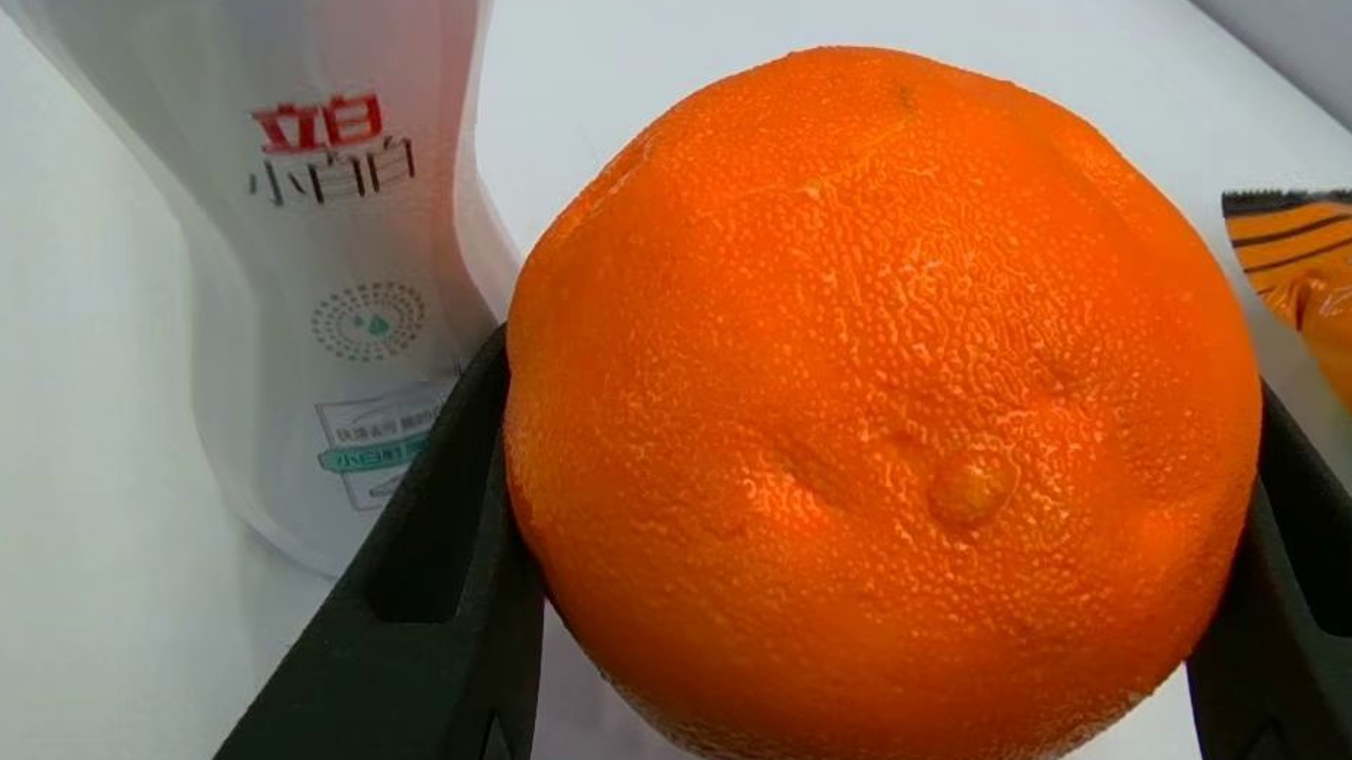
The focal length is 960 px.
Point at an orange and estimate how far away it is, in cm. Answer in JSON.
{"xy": [883, 411], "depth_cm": 7.4}
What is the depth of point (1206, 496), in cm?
7.9
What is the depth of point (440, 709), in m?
0.07
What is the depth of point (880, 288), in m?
0.07
